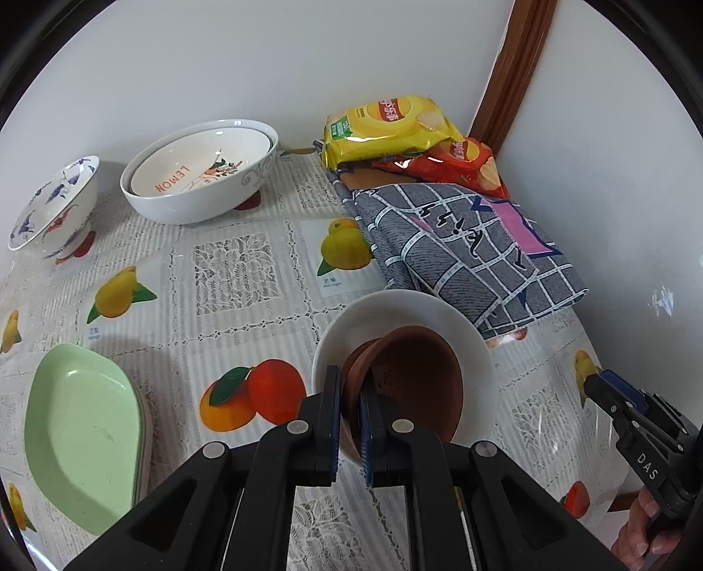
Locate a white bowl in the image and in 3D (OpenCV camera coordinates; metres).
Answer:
[396,308], at (0.033, 0.002, 0.180)

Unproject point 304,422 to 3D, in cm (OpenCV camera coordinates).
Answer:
(-1.3, 3.6, 7.8)

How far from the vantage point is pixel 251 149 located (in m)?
0.293

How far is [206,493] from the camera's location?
47 millimetres

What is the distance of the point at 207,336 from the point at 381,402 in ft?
0.545

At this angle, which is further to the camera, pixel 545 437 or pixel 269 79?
pixel 269 79

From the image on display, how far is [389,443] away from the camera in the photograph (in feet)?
0.243

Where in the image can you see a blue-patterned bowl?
[53,207]

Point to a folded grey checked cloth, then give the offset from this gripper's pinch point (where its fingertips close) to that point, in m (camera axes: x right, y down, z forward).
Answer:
[462, 246], offset (0.119, -0.096, 0.127)

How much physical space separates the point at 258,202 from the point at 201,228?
2.96 inches

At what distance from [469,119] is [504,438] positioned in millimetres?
573

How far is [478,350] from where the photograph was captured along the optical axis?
17.0 centimetres

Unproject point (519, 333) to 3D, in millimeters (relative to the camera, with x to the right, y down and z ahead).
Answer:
(186, 30, 249)

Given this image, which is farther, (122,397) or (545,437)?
(545,437)

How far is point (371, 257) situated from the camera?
272 millimetres

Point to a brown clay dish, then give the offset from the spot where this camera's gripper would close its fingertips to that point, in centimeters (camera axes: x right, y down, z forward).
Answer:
(418, 382), offset (3.7, 0.5, 0.2)

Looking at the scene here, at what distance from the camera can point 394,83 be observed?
0.332 meters

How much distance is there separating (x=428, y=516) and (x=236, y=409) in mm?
168

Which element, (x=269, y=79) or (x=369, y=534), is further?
(x=269, y=79)

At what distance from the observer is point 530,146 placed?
14.53 inches

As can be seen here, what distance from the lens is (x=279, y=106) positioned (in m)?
0.317
